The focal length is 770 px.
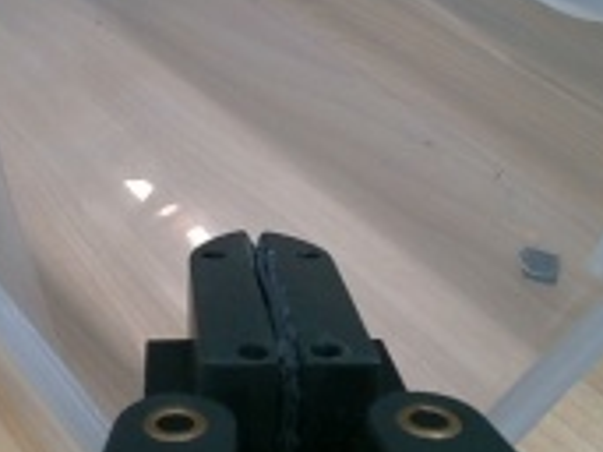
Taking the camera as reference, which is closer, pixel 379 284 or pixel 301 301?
pixel 301 301

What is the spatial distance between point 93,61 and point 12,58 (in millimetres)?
32

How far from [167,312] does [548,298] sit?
0.11 metres

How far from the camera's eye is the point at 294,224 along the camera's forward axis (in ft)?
0.82

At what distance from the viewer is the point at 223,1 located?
0.32m

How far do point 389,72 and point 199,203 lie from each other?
0.10m

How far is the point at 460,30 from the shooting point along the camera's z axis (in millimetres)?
319

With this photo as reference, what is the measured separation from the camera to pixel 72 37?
296mm

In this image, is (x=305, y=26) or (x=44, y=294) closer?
(x=44, y=294)

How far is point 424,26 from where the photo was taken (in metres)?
0.32

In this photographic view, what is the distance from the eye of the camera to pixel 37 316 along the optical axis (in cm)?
21.7

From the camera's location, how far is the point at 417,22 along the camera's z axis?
32.0 cm

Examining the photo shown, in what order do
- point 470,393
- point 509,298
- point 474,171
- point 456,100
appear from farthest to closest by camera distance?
1. point 456,100
2. point 474,171
3. point 509,298
4. point 470,393

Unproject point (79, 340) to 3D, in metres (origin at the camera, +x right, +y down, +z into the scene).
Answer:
(-0.064, 0.033, 0.214)

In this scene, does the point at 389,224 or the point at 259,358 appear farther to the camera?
the point at 389,224

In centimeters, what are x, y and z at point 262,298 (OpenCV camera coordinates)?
(-0.5, 0.9, 9.5)

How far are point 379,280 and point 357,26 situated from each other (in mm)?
122

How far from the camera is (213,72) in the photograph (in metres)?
0.29

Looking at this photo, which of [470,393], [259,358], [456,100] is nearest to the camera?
[259,358]

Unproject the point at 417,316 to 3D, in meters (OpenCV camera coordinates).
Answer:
(0.033, 0.027, 0.232)

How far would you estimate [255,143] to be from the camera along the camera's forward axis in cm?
27.0

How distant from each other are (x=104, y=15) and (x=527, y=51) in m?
0.17

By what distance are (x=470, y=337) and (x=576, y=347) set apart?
1.11 inches
